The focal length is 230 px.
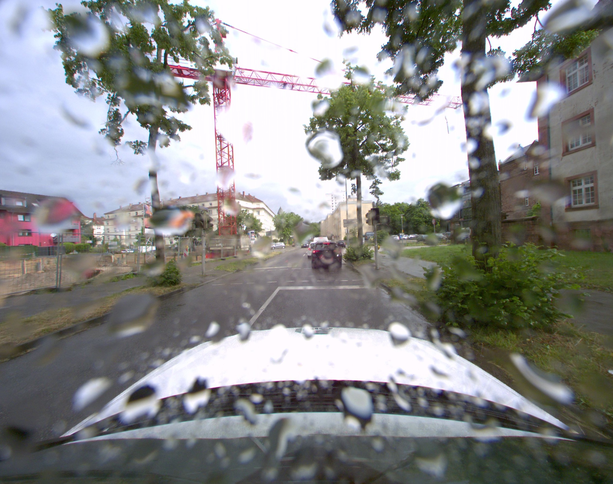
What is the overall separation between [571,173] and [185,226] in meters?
55.7

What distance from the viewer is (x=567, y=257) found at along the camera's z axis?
30.2 ft

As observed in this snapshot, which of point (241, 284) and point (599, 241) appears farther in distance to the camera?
point (599, 241)

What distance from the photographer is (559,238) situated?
14.2 metres

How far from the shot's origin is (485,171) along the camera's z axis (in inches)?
154

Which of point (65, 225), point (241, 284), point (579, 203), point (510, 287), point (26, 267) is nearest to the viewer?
point (510, 287)

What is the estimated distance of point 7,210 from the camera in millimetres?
41968

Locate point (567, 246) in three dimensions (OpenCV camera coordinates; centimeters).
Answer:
(1542, 34, 1380)

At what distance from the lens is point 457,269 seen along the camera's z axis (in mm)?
4031

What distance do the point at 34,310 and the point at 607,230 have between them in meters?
22.9

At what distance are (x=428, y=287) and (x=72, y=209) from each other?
73.6 m

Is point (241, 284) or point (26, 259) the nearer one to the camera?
point (241, 284)

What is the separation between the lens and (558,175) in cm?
1413

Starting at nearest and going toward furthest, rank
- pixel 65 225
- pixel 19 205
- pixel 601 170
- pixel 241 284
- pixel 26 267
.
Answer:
pixel 241 284 < pixel 601 170 < pixel 26 267 < pixel 19 205 < pixel 65 225

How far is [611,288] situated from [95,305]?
11744mm

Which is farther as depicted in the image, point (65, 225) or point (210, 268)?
point (65, 225)

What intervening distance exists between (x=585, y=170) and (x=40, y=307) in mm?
23744

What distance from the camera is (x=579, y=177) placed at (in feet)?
42.8

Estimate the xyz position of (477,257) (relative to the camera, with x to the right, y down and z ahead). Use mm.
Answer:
(2901, 288, 3993)

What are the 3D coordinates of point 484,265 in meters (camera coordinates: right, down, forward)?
(2.88, 0.41, 3.80)

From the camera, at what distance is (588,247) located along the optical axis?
12.8 m

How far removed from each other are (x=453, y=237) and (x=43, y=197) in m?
78.7

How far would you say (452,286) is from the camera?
4.31m
